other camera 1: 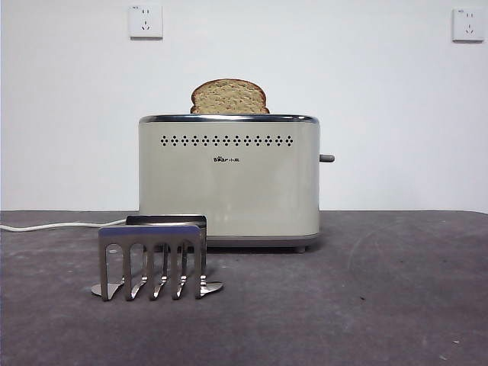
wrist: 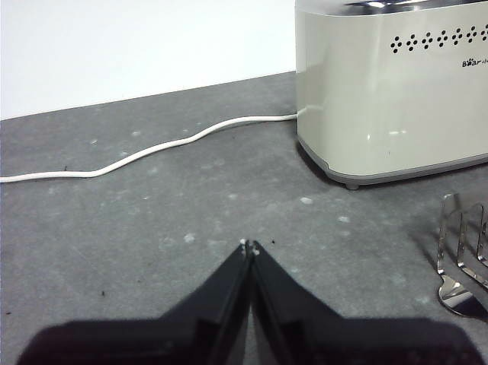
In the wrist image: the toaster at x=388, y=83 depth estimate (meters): 0.294
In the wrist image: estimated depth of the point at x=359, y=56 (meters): 0.286
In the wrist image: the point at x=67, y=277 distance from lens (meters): 0.300
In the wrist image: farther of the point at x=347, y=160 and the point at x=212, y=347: point at x=347, y=160
